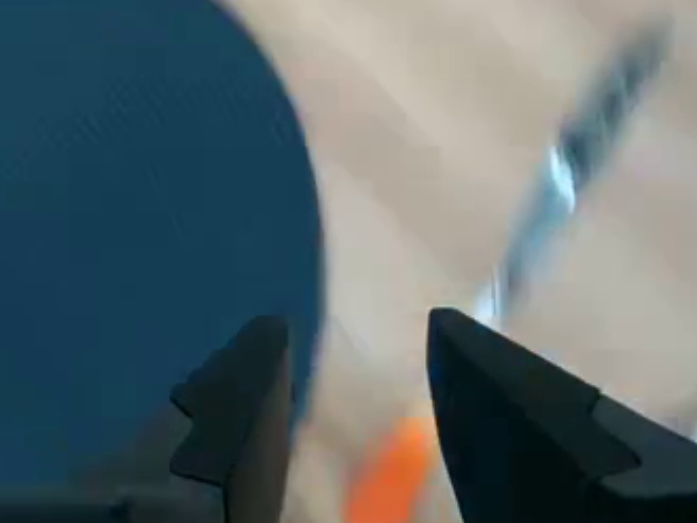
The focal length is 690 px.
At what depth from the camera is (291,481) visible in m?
0.257

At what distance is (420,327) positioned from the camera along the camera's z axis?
259mm

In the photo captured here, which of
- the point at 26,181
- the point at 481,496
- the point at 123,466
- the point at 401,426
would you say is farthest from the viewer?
the point at 26,181

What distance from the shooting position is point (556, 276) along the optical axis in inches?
10.09

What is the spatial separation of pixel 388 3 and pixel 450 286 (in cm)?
11.8

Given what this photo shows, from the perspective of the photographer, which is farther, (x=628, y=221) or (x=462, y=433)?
(x=628, y=221)

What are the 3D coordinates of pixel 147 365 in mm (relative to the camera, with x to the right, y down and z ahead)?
(-79, 41, 267)

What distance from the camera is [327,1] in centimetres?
28.0

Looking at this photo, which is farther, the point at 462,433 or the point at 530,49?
the point at 530,49

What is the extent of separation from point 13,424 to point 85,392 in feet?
0.109

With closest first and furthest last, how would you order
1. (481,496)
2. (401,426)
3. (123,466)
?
1. (123,466)
2. (481,496)
3. (401,426)

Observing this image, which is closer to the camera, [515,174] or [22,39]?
[515,174]

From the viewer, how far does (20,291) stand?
27.8cm

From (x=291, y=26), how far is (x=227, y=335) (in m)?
0.130

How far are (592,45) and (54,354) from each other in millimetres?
245

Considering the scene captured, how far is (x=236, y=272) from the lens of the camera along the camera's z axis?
268 millimetres

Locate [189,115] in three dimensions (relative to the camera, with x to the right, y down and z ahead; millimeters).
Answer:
(-66, -61, 279)

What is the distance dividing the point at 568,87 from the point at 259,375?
0.222m

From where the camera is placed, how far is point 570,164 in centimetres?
26.1

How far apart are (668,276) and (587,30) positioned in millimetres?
98

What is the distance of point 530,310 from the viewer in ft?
0.838

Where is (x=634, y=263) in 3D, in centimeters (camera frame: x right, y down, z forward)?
(10.2, 0.0, 25.4)

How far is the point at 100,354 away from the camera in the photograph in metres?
0.270
